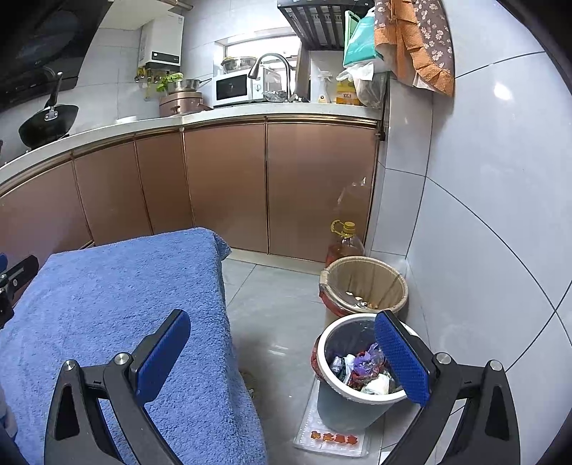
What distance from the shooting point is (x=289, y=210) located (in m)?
0.980

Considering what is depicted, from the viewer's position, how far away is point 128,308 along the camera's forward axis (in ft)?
0.943

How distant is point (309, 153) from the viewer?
825 mm

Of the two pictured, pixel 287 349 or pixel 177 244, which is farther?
pixel 287 349

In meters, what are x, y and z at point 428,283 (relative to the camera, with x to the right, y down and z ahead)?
(0.396, 0.094, 0.496)

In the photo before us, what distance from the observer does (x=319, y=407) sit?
1.605 ft

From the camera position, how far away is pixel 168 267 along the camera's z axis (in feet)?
1.275

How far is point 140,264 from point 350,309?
0.522 m

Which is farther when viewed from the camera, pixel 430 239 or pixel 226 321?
pixel 430 239

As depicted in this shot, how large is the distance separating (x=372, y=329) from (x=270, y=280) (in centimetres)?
65.8

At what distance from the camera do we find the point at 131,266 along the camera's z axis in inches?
15.17

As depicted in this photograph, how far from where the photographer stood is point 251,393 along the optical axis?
582 millimetres

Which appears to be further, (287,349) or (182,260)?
(287,349)

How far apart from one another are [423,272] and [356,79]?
0.662 meters

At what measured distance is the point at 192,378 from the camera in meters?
0.203

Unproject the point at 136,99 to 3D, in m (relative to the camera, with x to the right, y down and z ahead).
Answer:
(-1.015, -1.035, 1.006)

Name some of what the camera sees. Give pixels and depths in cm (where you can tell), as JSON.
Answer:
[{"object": "white-rimmed trash bin", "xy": [324, 358], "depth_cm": 38.5}, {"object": "tiled wall", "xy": [483, 215]}, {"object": "oil bottle", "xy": [345, 243], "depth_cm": 86.1}, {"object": "clear plastic tray", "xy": [333, 435]}, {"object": "tan liner", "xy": [363, 283], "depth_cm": 78.9}]

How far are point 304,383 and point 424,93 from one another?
39.08 inches
